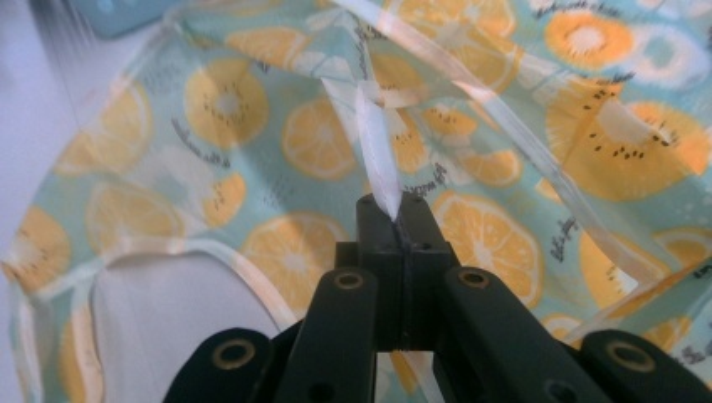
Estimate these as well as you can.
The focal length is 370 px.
By my estimate, the spot at pixel (269, 182) is 0.184 m from the camera.
Between the spot at pixel (502, 183) and the spot at pixel (331, 306), the greater distance from the camera belongs to the spot at pixel (502, 183).
The distance from the camera to the spot at pixel (618, 230) is 0.163 m.
Going straight from the spot at pixel (502, 183) to the spot at pixel (331, 306) covers 0.133 m.
The photo places the spot at pixel (56, 366) at a depth of 0.153 m.
The spot at pixel (267, 301) appears at a camera distance of 0.156 m.
Seen from the camera, the spot at pixel (49, 252) lies at a depth of 0.171 m.
